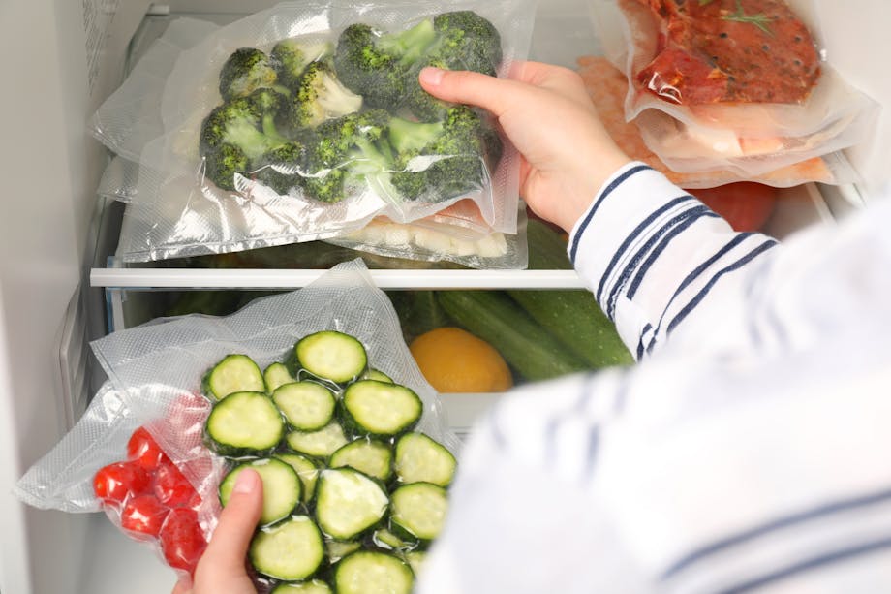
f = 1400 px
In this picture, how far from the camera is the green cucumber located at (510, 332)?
104.6cm.
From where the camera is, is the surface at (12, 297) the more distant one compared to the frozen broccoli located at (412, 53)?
No.
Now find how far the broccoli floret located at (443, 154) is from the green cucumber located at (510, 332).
18.1cm.
